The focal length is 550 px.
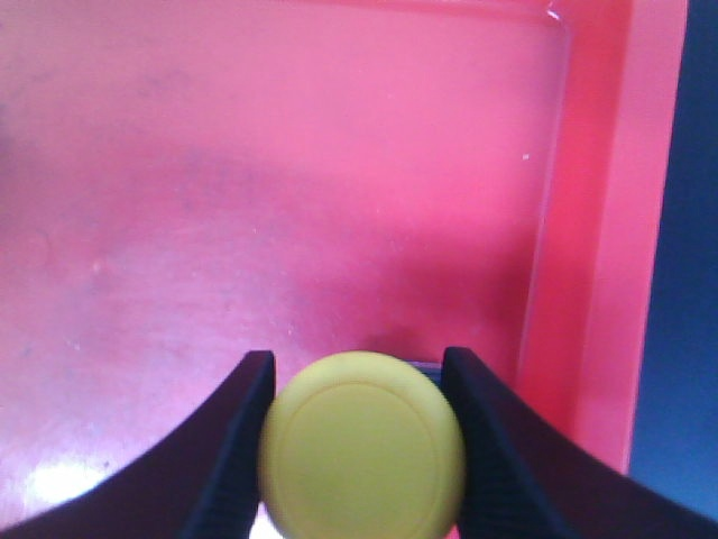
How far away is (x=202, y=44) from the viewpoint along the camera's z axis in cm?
18.5

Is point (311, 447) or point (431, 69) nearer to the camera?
point (311, 447)

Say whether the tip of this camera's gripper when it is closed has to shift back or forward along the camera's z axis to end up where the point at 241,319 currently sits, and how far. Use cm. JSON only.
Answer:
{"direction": "forward", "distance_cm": 5.6}

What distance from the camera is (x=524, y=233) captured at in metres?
0.19

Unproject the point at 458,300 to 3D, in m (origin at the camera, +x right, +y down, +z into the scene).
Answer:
(0.035, 0.017, 0.194)

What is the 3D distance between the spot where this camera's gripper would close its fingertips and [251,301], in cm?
6.3

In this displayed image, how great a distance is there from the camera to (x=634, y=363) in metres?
0.15

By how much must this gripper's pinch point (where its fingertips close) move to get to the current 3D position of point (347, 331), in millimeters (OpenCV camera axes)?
(-4, -2, 74)

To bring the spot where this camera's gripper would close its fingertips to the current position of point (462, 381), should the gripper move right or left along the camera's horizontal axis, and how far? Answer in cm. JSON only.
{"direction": "right", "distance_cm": 2.1}

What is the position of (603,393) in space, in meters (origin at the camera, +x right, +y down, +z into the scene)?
(0.068, 0.039, 0.156)

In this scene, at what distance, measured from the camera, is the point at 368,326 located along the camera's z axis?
0.636ft

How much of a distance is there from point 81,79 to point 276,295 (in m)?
0.11

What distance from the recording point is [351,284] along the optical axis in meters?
0.18

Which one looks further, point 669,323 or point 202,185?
point 669,323

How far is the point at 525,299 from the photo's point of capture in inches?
7.72

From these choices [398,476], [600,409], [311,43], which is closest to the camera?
[398,476]

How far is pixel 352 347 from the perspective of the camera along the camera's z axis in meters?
0.19

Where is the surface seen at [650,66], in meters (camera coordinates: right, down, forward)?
(0.084, -0.053, 0.161)

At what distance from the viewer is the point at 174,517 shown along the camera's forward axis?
0.07 metres

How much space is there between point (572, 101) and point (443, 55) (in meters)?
0.05

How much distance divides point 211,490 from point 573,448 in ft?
0.17

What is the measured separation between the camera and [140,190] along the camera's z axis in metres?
0.18

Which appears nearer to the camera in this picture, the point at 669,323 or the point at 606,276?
the point at 606,276

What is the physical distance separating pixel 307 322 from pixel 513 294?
72 millimetres

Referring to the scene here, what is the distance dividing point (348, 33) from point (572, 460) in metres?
0.15

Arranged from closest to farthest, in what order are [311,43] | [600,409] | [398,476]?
1. [398,476]
2. [600,409]
3. [311,43]

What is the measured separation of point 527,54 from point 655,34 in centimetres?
3.6
